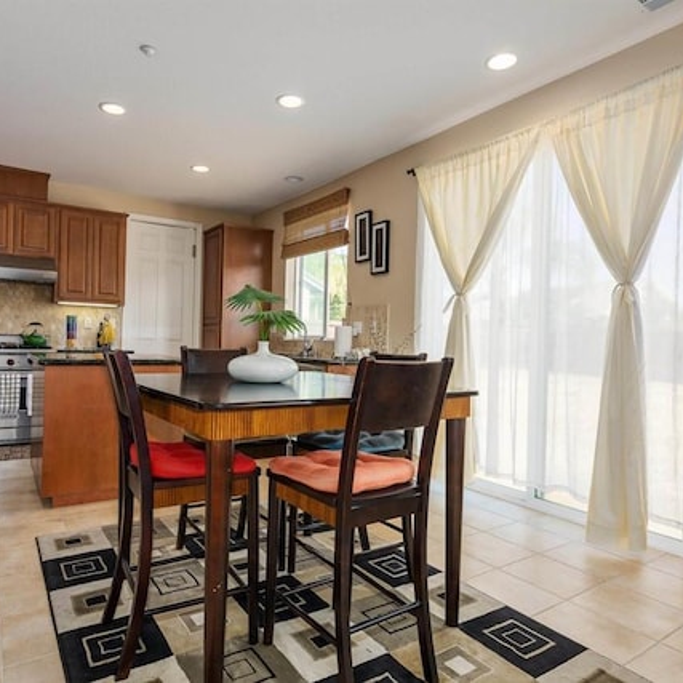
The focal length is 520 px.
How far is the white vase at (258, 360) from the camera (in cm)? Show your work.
Endpoints: (227, 366), (298, 366)
Real size ≈ 27.2 cm
Apparent size = 298 - 227 = 71 px
Depth = focal length × real size / apparent size = 520 × 27.2 / 71 = 199.2 cm
